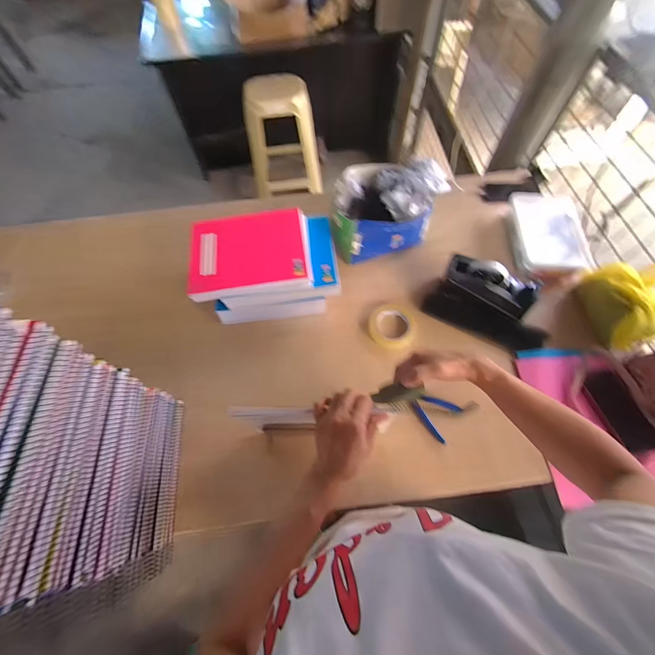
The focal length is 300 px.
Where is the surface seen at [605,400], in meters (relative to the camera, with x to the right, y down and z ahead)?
(0.637, 0.166, 0.693)

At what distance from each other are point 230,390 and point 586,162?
113.8 centimetres

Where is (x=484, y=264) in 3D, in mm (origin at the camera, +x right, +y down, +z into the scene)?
(349, -141, 674)

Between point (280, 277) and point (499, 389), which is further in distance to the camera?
point (280, 277)

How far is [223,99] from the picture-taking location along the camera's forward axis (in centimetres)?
208.7

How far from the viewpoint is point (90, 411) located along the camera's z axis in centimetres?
38.8

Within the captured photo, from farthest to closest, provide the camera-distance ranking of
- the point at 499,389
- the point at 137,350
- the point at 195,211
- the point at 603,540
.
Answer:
the point at 195,211, the point at 137,350, the point at 499,389, the point at 603,540

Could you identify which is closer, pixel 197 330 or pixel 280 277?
pixel 280 277

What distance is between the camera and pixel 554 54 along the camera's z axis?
774mm

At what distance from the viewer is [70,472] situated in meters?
0.351

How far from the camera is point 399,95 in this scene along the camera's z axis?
2.096 metres

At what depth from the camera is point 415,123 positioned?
1.947 meters

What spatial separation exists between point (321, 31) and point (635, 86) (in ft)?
6.024

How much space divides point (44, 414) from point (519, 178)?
1.308 meters

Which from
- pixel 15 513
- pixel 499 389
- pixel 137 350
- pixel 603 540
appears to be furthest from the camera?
pixel 137 350

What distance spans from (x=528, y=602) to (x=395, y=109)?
2.643 m

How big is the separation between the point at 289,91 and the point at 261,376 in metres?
1.836

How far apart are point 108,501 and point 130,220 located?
1.000 m

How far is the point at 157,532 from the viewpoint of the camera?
0.517 meters

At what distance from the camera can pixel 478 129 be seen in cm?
118.6

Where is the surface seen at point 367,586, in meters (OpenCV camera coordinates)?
(0.031, 0.197, 0.231)

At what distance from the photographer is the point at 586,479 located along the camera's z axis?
0.364 m

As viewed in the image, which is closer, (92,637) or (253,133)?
(92,637)
